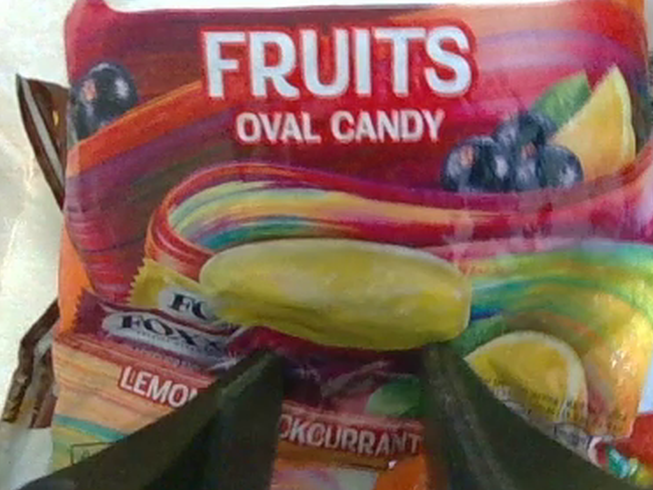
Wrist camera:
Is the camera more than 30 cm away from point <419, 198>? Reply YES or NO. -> NO
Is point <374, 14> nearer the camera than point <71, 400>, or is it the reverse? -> point <374, 14>
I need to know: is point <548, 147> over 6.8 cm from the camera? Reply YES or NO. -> YES
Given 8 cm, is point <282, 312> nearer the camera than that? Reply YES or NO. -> NO
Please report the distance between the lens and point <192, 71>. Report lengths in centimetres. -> 12.9 cm
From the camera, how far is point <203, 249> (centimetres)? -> 13.3 cm
